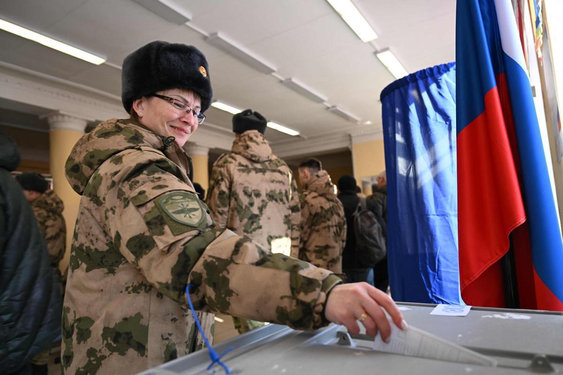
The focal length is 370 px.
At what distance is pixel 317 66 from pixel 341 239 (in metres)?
3.77

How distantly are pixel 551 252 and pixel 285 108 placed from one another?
25.2ft

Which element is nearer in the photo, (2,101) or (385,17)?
(385,17)

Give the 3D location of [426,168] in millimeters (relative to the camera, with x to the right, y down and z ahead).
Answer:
(625, -84, 1591)

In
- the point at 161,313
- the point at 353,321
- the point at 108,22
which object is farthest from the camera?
the point at 108,22

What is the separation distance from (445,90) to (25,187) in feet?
13.0

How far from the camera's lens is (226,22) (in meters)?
4.80

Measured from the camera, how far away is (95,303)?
0.92m

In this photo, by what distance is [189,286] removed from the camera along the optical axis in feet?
2.29

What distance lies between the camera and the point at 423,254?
1560 mm

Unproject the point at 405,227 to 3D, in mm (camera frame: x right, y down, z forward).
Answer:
(547, 177, 1631)

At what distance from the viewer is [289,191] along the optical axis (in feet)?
10.2

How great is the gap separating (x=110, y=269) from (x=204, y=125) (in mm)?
8844

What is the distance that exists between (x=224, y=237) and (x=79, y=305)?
19.4 inches

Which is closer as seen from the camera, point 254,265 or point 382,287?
point 254,265

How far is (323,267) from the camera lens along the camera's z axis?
11.5 feet

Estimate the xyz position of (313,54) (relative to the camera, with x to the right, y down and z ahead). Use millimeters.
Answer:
(507, -2104, 5828)

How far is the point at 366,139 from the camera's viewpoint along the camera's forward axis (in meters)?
10.3

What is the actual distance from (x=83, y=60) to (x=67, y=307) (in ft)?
18.9

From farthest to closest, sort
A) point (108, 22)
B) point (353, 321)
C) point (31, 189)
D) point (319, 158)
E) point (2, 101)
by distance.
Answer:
point (319, 158), point (2, 101), point (108, 22), point (31, 189), point (353, 321)

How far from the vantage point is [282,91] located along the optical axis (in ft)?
24.0

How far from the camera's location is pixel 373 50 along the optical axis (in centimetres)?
579

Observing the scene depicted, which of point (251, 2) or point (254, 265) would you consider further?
point (251, 2)
